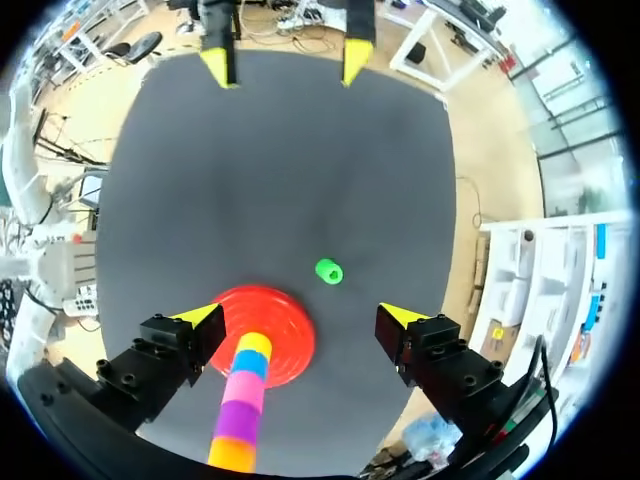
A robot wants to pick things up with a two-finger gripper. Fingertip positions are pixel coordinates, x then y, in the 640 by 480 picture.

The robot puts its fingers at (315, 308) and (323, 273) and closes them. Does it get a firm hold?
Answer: No

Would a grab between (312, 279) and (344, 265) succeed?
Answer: Yes

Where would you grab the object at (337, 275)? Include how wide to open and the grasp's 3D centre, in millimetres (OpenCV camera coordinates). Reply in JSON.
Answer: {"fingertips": [[316, 282], [338, 257]], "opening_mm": 45, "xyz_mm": [26, 48, 275]}

